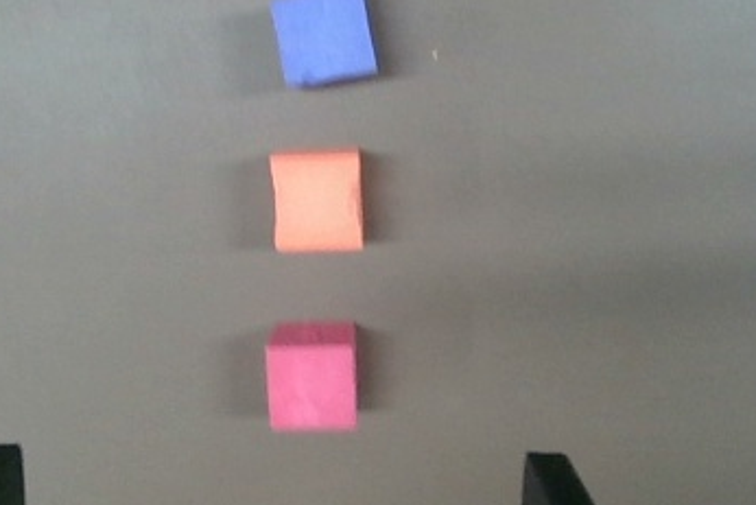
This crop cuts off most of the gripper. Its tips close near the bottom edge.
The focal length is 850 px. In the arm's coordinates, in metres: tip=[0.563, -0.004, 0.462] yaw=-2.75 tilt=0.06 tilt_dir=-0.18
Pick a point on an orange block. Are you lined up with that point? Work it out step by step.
Orange block: at (313, 182)
Spot straight below the gripper: (342, 237)
Gap right in the image ≈ -0.019 m
Gap up in the image ≈ 0.037 m
Image right, in the arm's axes = (cos(yaw), sin(yaw)) = (cos(-2.75), sin(-2.75)) = (-0.924, -0.382)
Image up, in the arm's axes = (-sin(yaw), cos(yaw)) = (0.382, -0.924)
Move = gap right × image right + gap up × image up = -0.019 × (-0.924, -0.382) + 0.037 × (0.382, -0.924) = (0.032, -0.027) m
Target = tip + move = (0.563, -0.004) + (0.032, -0.027) = (0.595, -0.031) m
Distance to move = √(0.032² + (-0.027)²) = 0.042 m
Lined up (within 0.02 m)? 0.042 ≥ 0.02, so no
